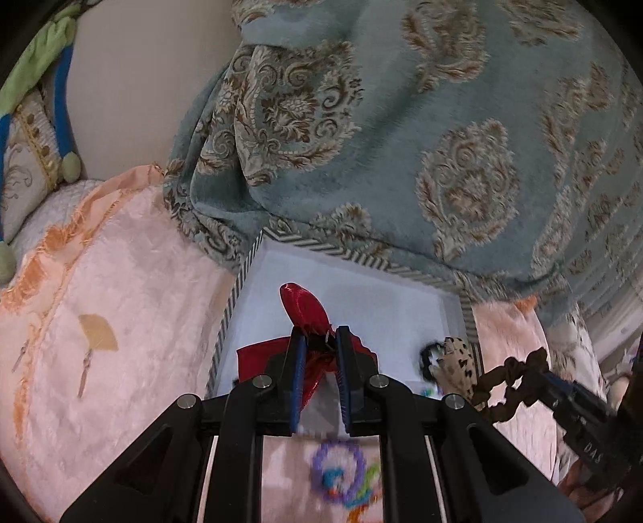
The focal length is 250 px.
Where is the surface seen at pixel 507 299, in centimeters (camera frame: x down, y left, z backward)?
(6.0, -37.4, -39.1)

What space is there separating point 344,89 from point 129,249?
0.364 m

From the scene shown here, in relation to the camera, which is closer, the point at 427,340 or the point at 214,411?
the point at 214,411

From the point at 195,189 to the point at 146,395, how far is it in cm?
27.1

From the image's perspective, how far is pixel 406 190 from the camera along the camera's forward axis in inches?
13.17

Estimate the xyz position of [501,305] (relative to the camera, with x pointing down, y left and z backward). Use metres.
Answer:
(0.068, -0.343, -0.377)

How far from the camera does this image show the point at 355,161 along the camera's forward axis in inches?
12.37

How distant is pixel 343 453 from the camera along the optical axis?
0.648ft

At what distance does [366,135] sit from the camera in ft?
0.941

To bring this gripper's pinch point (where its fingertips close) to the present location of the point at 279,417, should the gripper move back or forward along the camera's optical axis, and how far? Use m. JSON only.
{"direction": "back", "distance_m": 0.065}

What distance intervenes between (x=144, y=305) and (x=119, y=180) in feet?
0.939

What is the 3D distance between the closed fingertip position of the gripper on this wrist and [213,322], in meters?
0.169

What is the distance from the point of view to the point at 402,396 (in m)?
0.070

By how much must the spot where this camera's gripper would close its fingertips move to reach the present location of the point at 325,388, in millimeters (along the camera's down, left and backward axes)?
(92, -4, -111)

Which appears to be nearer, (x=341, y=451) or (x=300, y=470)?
(x=300, y=470)

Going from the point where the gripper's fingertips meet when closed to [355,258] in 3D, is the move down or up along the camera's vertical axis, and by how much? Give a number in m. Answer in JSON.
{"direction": "up", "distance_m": 0.050}

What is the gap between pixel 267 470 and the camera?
167 millimetres

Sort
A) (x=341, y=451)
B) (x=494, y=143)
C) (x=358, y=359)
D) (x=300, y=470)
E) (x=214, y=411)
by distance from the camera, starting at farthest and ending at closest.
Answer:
(x=494, y=143), (x=341, y=451), (x=300, y=470), (x=358, y=359), (x=214, y=411)

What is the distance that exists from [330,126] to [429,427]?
1.072 feet

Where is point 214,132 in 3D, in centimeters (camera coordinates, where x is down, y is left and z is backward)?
(-17.9, 14.0, -26.4)

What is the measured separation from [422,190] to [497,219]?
16.3 centimetres

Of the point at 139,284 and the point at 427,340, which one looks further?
the point at 427,340

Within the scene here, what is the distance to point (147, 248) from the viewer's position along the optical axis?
27.6 cm

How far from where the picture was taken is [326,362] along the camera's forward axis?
0.123 meters

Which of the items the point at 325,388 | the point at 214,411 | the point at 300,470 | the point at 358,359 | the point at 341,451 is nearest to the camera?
the point at 214,411

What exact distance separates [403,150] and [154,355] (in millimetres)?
406

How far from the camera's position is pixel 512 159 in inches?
11.69
